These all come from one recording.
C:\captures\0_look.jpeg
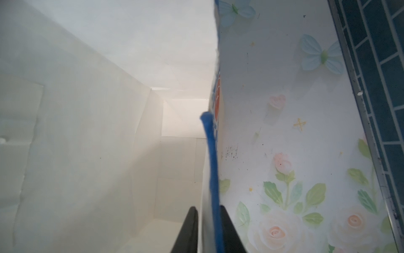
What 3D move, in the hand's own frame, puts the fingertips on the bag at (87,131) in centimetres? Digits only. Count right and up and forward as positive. (-14.9, +0.7, +9.7)
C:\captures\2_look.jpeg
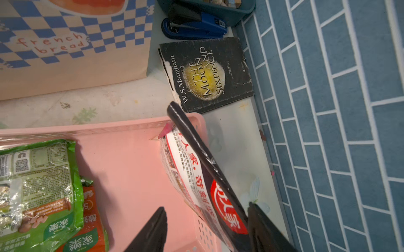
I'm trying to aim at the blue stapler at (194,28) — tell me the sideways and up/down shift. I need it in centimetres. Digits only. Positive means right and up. (-2.3, +13.8)
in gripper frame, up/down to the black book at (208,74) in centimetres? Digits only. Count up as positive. +4.8
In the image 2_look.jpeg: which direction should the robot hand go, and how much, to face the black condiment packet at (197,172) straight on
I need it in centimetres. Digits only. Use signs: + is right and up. (-0.6, +0.8)
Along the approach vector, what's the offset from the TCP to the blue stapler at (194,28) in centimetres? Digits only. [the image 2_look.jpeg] 31.7
